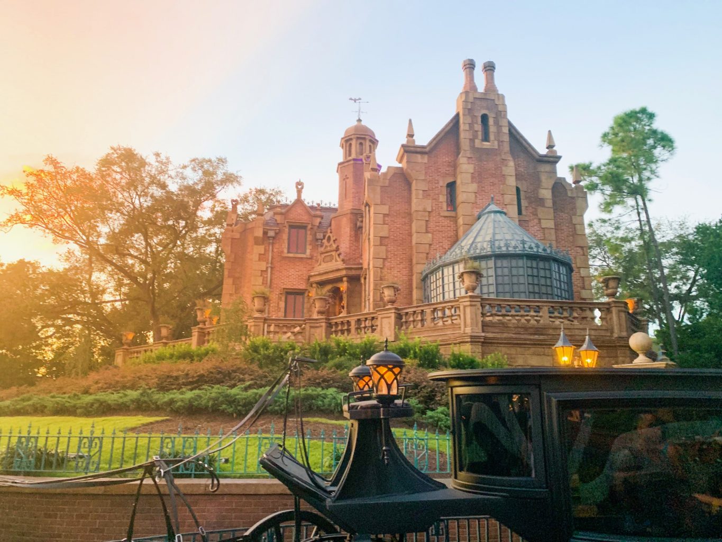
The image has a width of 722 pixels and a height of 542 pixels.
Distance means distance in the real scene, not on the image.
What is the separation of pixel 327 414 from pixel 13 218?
27325 millimetres

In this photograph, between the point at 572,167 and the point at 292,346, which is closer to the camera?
the point at 292,346

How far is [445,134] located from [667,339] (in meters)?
14.3

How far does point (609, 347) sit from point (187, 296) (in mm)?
25972

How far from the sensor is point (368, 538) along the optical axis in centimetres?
427

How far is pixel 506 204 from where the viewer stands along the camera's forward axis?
2419 centimetres

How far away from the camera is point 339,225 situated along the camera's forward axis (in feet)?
108

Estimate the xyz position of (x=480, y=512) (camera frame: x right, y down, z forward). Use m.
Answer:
(0.97, 1.98, 4.31)

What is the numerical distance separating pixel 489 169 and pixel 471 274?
10321 millimetres

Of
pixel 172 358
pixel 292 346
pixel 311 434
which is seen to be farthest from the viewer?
pixel 172 358

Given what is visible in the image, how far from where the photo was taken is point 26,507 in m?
7.29

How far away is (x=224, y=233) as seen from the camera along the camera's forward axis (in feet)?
107

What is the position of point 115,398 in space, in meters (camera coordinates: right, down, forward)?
(-6.30, 3.26, 13.49)

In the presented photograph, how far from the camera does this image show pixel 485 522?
678cm

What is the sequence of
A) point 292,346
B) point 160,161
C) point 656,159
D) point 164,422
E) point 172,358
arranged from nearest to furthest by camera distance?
point 164,422 → point 292,346 → point 172,358 → point 656,159 → point 160,161

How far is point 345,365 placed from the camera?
1459 centimetres

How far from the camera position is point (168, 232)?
3353 centimetres

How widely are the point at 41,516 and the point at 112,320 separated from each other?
95.3 feet

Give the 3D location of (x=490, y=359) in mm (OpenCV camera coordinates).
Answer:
(3542, 2407, 14398)

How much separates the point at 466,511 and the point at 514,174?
22416 mm

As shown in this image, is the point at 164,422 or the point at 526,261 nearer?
the point at 164,422

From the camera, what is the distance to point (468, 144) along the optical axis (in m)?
24.7

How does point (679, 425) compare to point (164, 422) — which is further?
point (164, 422)
